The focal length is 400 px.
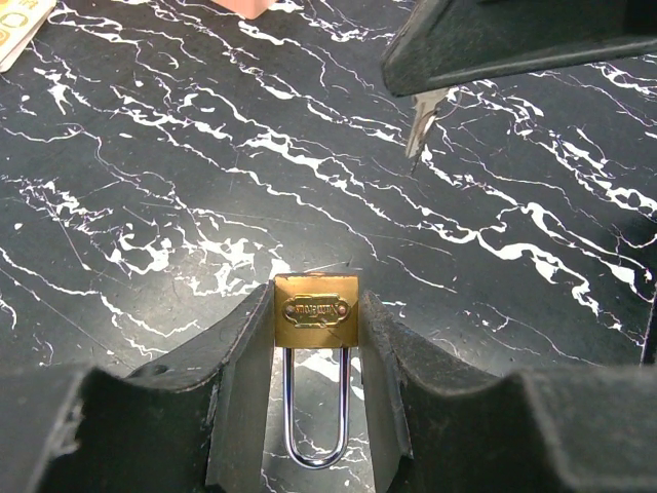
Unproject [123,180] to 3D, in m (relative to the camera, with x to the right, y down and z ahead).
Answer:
(-0.148, -0.052, 0.301)

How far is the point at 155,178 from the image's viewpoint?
30.4 centimetres

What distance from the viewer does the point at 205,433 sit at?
6.3 cm

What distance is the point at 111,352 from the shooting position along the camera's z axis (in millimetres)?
244

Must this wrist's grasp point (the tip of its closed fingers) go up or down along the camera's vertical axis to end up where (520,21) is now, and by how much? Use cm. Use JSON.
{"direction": "up", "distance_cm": 8.9}

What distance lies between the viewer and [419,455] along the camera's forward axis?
6.2 cm

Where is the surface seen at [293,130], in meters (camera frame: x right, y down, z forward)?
(-0.023, -0.099, 0.337)

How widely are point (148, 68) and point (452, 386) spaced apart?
1.269ft

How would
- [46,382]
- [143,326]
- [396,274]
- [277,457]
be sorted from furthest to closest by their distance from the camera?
[396,274]
[143,326]
[277,457]
[46,382]

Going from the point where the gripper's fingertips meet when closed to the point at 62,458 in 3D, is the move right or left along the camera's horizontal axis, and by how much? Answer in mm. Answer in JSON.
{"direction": "left", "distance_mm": 21}

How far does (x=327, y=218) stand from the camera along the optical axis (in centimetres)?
30.0

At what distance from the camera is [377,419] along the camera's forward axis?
0.100 metres

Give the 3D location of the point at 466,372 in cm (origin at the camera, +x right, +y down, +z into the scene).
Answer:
(2.8, 2.3, 7.6)

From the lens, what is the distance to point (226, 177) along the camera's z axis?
31.0cm

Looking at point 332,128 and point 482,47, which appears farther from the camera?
point 332,128

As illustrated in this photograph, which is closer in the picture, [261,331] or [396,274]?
[261,331]

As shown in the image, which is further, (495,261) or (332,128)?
(332,128)

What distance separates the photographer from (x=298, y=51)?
383 mm

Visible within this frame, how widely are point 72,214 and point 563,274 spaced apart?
359 millimetres

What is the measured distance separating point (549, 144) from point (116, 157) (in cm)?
36.6

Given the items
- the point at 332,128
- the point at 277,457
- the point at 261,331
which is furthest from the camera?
the point at 332,128

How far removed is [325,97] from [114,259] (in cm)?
22.1

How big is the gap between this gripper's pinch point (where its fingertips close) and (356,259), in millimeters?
141

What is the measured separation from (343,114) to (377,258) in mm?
139

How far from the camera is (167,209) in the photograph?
29.3 cm

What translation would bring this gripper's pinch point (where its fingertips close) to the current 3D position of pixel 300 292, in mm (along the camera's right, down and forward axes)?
(-5, -4, -9)

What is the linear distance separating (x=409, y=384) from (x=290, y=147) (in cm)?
28.3
